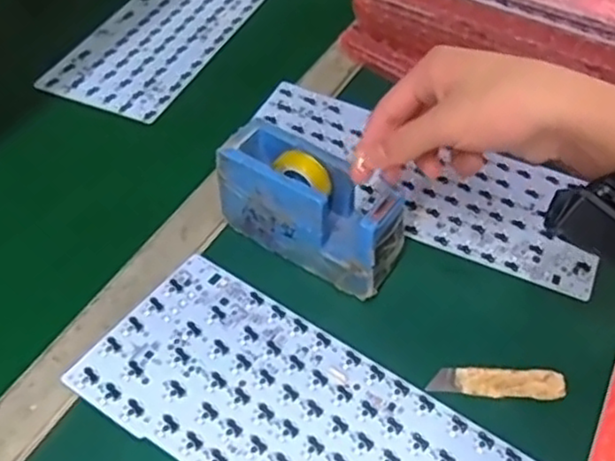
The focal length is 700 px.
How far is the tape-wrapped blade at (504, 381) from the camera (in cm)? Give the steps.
Edges: (429, 382), (566, 386)
Physical span ≈ 9.2 cm
Apparent span = √((566 - 429)² + (386 - 382)²) = 137 px
Depth = focal length · physical span / apparent span = 700 · 9.2 / 137 = 47.0 cm
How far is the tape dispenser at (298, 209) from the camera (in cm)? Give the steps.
Edges: (215, 155), (398, 257)
Physical span ≈ 14.9 cm
Apparent span = √((398 - 215)² + (257 - 155)²) = 210 px
Depth = focal length · physical span / apparent span = 700 · 14.9 / 210 = 49.7 cm
